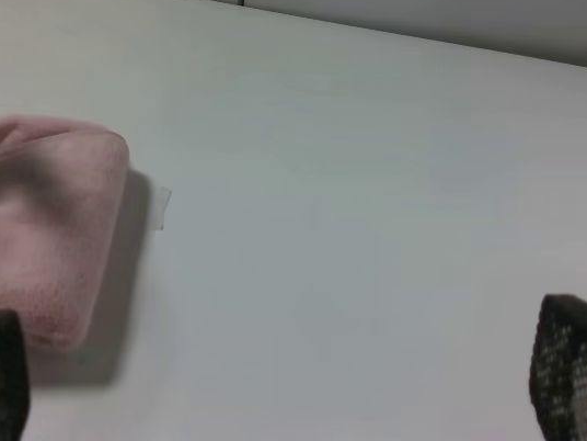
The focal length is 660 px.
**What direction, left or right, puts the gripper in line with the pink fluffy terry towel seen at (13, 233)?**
left

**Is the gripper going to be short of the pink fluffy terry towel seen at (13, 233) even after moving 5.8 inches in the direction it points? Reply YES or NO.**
YES

